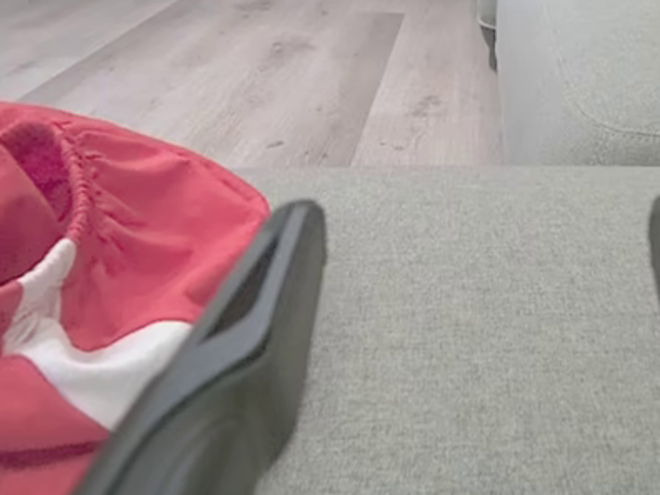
Query: How much more remote from the camera is the surface at column 177, row 17 than the surface at column 487, row 92, in metres? No need to be exact. Leave out the unit.
Result: 0.68
Query: Guess how far the surface at column 657, row 87 is from the lens. In metres, please. No need to be exact. Leave out the unit.
Result: 0.66
Query: 3 m: is the surface at column 59, row 54 farther than that from the camera?
Result: No.
Query: How far back from the lens is the surface at column 465, row 260, in metres? No need to be exact. Leave out the unit.
Result: 0.36
Query: Along the viewing direction, how far away is the surface at column 2, row 172, in metres? No need to be exact. Leave out the unit.
Result: 0.25
Query: Is the surface at column 170, row 310 less than 0.5 m from the camera?
Result: Yes.
